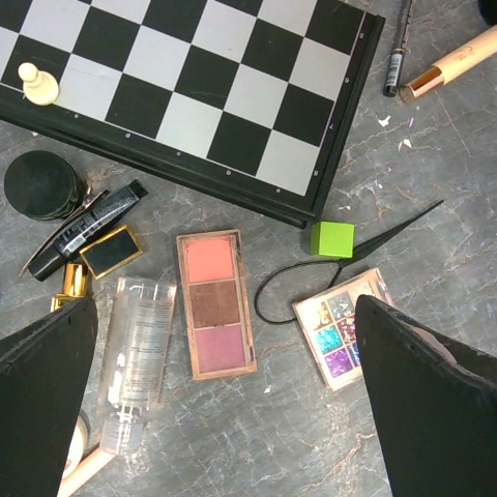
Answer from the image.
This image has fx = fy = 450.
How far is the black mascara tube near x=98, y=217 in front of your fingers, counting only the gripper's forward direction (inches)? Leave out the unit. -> 5.2
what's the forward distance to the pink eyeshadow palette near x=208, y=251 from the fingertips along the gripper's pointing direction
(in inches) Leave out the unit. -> 5.0
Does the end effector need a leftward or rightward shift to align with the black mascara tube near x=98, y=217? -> left
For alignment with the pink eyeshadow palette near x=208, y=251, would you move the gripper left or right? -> left
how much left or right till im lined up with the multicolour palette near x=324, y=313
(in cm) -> 7.4 right
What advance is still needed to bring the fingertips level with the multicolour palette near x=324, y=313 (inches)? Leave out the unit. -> 3.8
